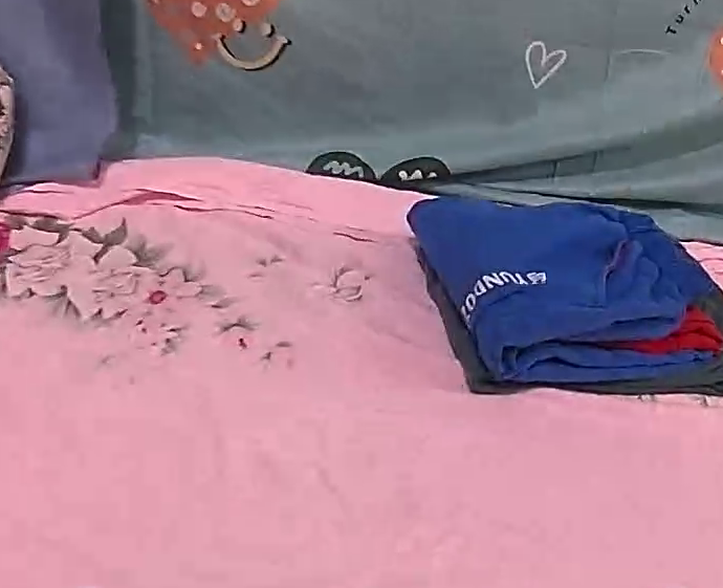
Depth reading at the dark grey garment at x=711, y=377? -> Approximately 435 millimetres.
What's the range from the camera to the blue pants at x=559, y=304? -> Approximately 408 millimetres.
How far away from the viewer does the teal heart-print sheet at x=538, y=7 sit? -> Approximately 584 millimetres.
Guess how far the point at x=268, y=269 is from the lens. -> Approximately 522 millimetres.
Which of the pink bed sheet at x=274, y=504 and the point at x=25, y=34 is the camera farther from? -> The point at x=25, y=34.
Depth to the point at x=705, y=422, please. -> Approximately 408 millimetres.
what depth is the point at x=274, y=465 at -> Approximately 345 millimetres.
